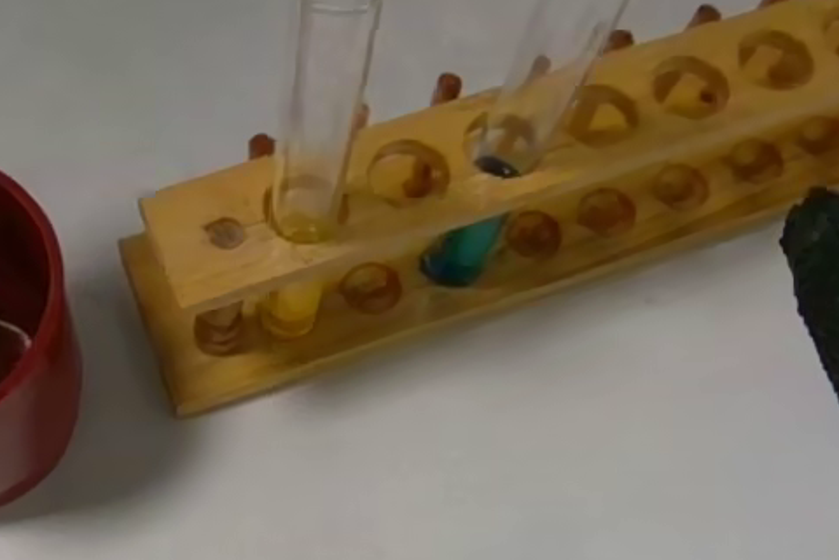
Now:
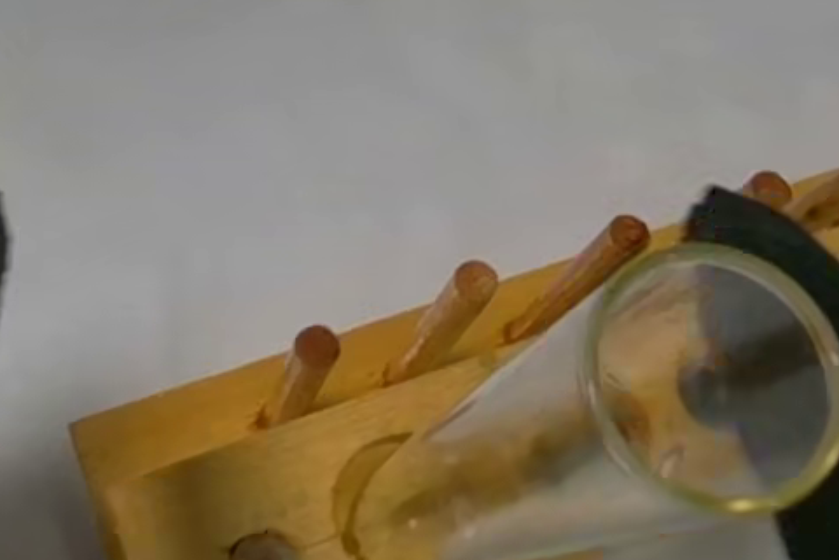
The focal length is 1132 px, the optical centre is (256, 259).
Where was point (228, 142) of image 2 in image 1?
[226, 81]
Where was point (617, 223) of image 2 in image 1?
[442, 78]
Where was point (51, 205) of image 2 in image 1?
[108, 120]
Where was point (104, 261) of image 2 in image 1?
[143, 154]
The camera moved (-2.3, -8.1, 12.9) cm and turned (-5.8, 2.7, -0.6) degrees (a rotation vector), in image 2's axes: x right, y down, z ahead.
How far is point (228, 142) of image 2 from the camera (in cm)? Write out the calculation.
In image 1: (226, 81)
Lens distortion: small
With the camera's turn undone = (226, 81) rotated by (5.8, -2.7, 0.6) degrees = (174, -40)
Parallax in y = -40 - 142 = -182 px
Pixels from centre = -40 - 259 = -299 px
Depth = (focal length * move down - pixels from centre * move ahead) / parallax = (1132 * (-8.1) - (-299) * 12.9) / (-182) = (-9169.2 - (-3857.1)) / (-182) = -5312.1 / (-182) = 29.2 cm
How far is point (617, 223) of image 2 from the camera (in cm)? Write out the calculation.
In image 1: (442, 78)
Lens distortion: small
With the camera's turn undone = (442, 78) rotated by (5.8, -2.7, 0.6) degrees = (393, -39)
Parallax in y = -39 - 223 = -262 px
Pixels from centre = -39 - 259 = -298 px
Depth = (focal length * move down - pixels from centre * move ahead) / parallax = (1132 * (-8.1) - (-298) * 12.9) / (-262) = (-9169.2 - (-3844.2)) / (-262) = -5325 / (-262) = 20.3 cm
